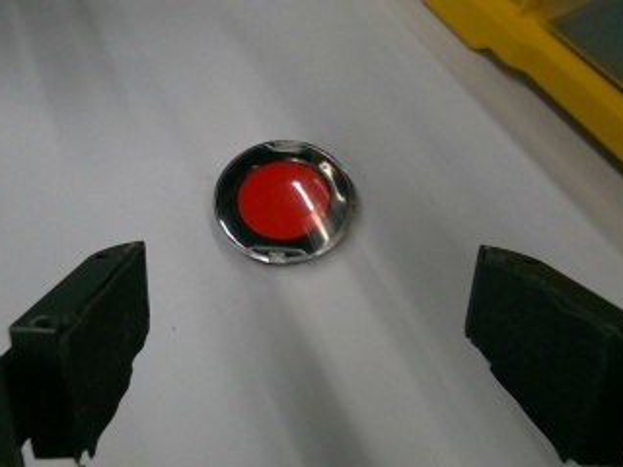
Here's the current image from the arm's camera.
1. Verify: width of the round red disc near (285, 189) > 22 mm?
yes
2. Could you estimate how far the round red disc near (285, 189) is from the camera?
Its depth is about 19.4 cm.
